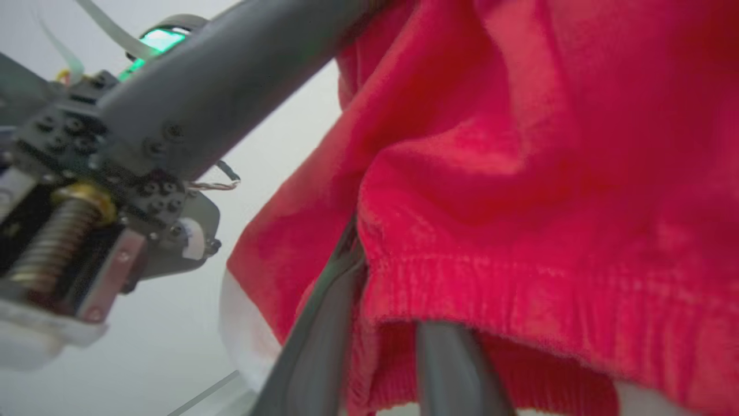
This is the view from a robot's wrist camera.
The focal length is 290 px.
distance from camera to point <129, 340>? approximately 53.2 centimetres
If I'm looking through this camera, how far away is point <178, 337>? approximately 55.7 centimetres
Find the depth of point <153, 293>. approximately 54.5 centimetres
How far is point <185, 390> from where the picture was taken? approximately 56.0 centimetres
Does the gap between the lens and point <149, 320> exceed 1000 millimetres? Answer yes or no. no
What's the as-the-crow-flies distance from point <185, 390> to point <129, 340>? approximately 14.6 centimetres
